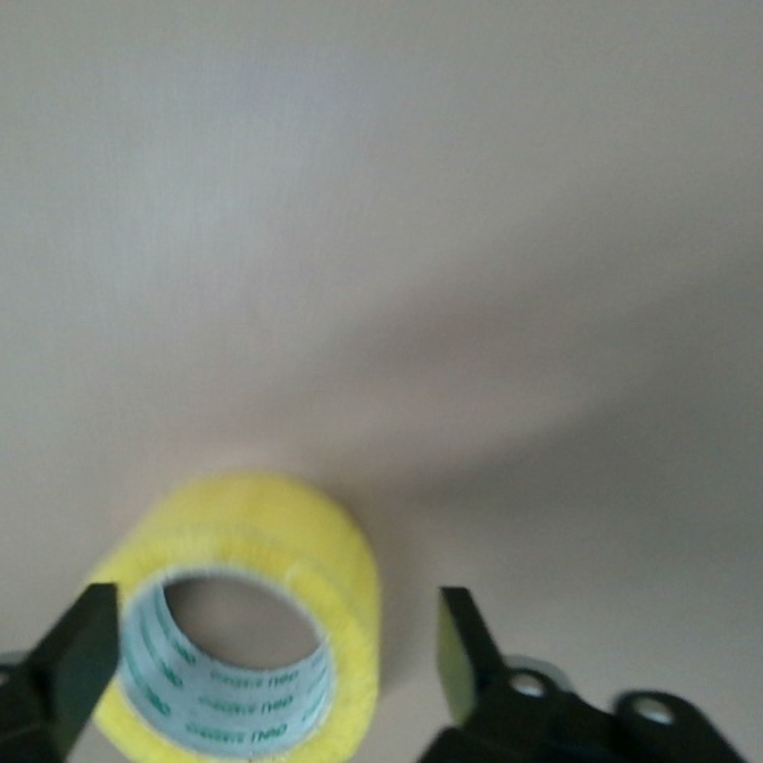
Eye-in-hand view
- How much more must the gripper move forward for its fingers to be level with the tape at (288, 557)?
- 32 millimetres
